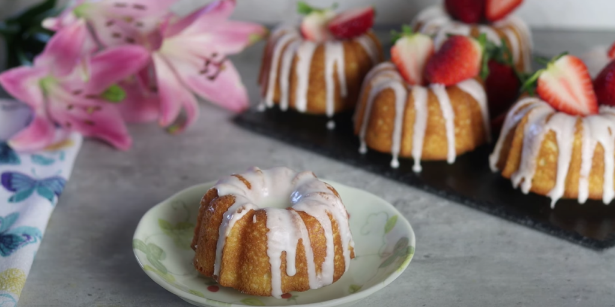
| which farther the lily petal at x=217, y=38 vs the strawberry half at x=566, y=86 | The lily petal. |
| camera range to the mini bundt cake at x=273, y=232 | 58 cm. |
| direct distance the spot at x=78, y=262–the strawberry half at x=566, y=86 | 35 cm. |
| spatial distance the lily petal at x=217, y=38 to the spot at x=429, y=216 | 24 cm. |
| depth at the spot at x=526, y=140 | 72 cm. |
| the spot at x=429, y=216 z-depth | 71 cm. |
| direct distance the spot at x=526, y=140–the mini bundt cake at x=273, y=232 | 23 cm. |
